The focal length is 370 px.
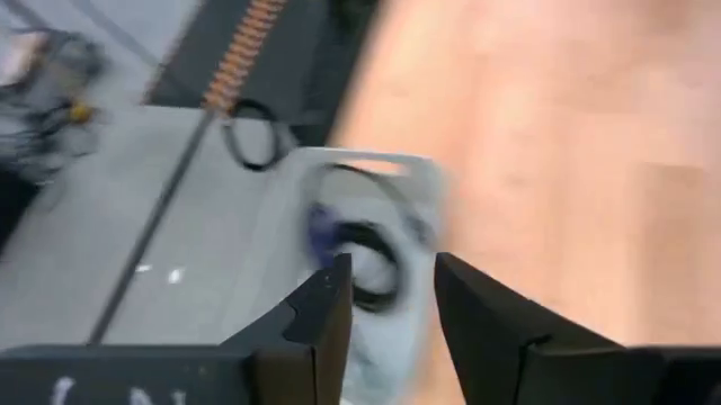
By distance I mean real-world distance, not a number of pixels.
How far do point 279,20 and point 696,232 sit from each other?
193.1cm

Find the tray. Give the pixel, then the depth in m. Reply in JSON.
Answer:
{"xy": [287, 214], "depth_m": 0.314}

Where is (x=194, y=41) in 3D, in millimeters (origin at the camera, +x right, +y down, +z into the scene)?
(-931, -909, 1992)

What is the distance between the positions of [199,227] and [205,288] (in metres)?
0.269

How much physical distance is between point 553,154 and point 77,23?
3.176 m

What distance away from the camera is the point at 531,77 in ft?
1.243

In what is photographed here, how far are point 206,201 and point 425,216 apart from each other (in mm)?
1425

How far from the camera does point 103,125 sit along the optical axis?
196.4 centimetres

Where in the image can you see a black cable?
(372, 264)

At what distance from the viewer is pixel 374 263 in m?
0.339

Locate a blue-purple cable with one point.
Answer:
(325, 228)

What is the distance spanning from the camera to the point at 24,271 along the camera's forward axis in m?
1.693

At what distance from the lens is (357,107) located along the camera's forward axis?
423 mm

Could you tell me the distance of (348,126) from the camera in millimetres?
416

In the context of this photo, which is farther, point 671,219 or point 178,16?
point 178,16

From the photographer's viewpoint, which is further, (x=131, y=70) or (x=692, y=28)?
(x=131, y=70)

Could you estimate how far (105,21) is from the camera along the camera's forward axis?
2.384 meters

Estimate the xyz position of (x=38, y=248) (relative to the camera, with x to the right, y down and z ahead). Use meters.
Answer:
(-1.555, 0.202, 1.728)

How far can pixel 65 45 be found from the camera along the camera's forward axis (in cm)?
228.6

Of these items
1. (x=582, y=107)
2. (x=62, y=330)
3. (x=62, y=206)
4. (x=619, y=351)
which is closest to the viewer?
(x=619, y=351)
